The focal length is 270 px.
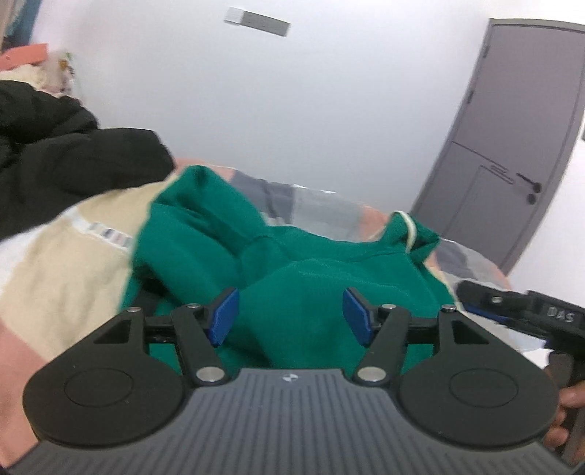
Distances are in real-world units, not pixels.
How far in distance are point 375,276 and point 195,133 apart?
4.631 ft

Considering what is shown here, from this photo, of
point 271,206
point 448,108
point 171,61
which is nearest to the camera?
point 271,206

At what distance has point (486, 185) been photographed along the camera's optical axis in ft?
4.123

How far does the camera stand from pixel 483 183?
128.2 cm

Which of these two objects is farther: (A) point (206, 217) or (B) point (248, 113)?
(B) point (248, 113)

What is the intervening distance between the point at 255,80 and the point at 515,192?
1517 millimetres

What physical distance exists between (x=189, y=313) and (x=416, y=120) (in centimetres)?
181.1

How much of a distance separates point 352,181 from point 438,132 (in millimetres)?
704

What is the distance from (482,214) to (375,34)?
1.195 meters

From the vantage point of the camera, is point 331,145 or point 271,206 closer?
point 271,206

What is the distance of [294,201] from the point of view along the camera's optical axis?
0.628m

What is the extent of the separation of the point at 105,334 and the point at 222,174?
1.988ft

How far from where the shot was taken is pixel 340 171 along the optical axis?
1667 millimetres

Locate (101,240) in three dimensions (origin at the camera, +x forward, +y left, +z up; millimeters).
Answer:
(315, 269, -13)

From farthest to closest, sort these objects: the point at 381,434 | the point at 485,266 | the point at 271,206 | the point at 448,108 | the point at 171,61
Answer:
the point at 448,108
the point at 171,61
the point at 485,266
the point at 271,206
the point at 381,434

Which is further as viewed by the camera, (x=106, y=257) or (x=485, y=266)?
(x=485, y=266)

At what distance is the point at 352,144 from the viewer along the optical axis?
1.578 m

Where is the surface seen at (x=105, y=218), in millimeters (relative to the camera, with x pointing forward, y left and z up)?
(353, 291, 21)

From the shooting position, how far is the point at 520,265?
967 millimetres

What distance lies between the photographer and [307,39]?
123.3 cm

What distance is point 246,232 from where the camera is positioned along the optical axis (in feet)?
1.114

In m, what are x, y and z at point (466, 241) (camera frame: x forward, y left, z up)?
(1.343, -0.991, -0.058)

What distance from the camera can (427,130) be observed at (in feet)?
5.120
